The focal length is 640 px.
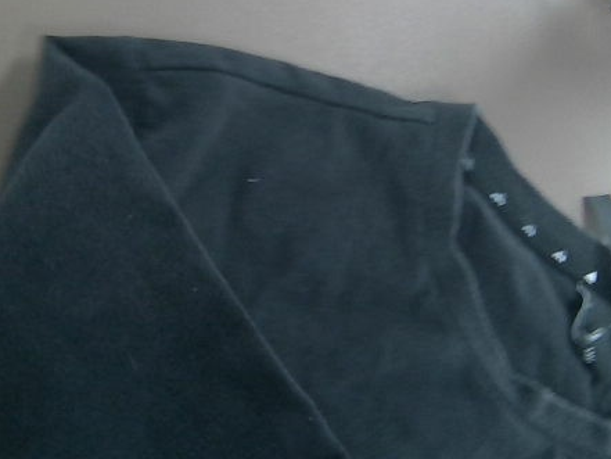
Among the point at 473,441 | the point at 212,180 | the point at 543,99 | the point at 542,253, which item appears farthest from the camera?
the point at 543,99

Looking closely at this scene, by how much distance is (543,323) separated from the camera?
0.271 metres

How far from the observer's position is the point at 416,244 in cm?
24.8

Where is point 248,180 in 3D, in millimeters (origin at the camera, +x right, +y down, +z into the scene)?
(-20, -17, 223)

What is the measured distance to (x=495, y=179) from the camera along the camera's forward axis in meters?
0.276

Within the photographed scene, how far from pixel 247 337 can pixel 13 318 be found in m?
0.066

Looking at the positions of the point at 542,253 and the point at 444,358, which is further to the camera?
the point at 542,253

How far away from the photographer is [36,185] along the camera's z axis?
0.608 ft

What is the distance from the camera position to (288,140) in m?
0.233

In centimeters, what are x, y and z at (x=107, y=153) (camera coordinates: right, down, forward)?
(-6.0, -2.3, 19.4)

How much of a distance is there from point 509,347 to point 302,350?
0.094 metres

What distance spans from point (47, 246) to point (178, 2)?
0.329 ft

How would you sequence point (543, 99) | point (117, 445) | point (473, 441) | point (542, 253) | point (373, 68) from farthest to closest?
point (543, 99), point (542, 253), point (373, 68), point (473, 441), point (117, 445)

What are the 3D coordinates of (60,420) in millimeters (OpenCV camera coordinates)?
(-67, 52, 177)

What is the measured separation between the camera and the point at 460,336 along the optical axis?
0.249m

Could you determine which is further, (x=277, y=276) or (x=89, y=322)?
(x=277, y=276)

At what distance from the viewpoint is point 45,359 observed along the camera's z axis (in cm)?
17.8

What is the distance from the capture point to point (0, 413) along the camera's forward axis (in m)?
0.172

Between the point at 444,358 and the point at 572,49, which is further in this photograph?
the point at 572,49

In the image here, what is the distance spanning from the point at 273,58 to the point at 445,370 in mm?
134

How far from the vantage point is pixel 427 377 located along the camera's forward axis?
0.239m

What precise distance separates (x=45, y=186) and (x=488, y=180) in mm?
177

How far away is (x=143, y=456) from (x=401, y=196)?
13.1cm
